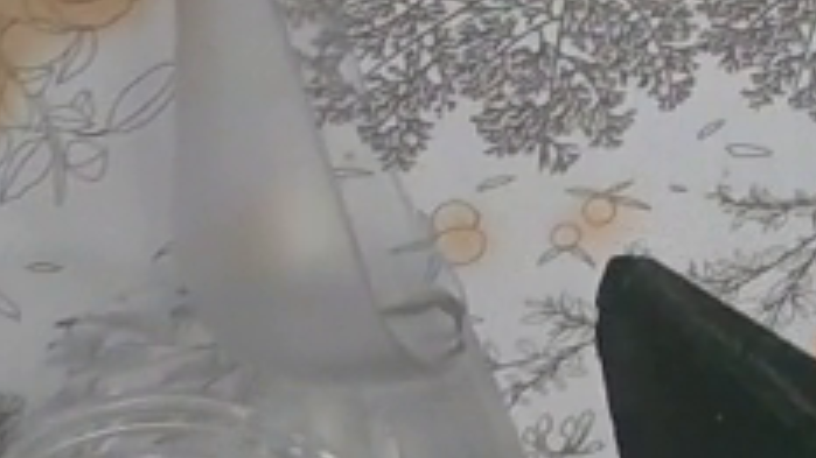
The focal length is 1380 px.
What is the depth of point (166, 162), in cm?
29.1
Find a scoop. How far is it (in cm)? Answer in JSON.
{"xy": [320, 284], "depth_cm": 28.8}
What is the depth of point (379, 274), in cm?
29.5
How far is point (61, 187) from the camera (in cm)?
29.4
